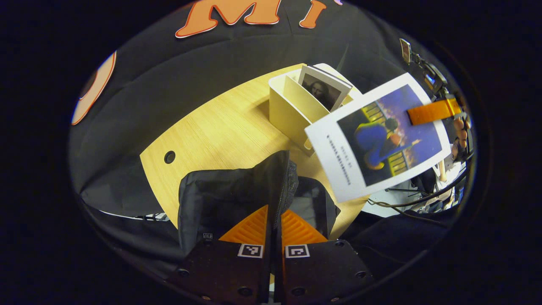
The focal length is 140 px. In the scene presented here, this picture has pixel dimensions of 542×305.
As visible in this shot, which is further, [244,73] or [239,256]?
[244,73]

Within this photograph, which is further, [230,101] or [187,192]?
[230,101]

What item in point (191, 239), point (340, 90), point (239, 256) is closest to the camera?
point (239, 256)

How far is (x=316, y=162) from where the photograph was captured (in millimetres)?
447

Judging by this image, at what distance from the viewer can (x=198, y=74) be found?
33.6 centimetres

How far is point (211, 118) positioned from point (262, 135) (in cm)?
22.4

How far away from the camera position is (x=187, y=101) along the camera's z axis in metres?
0.418

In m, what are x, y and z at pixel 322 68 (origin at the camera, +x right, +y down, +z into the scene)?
(0.213, -0.405, 0.420)

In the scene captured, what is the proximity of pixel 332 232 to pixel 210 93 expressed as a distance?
0.762 metres

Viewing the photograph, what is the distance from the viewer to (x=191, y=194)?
0.913 feet

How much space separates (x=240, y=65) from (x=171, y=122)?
39.2cm

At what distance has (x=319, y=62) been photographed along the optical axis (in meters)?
0.603

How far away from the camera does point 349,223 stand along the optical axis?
365mm

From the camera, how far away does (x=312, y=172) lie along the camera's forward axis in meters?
0.430

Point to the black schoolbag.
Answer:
(224,195)

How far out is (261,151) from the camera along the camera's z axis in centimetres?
44.4

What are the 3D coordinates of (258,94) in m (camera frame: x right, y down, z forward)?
(-0.053, -0.310, 0.551)

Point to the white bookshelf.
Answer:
(288,106)

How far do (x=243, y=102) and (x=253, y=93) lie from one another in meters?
0.078
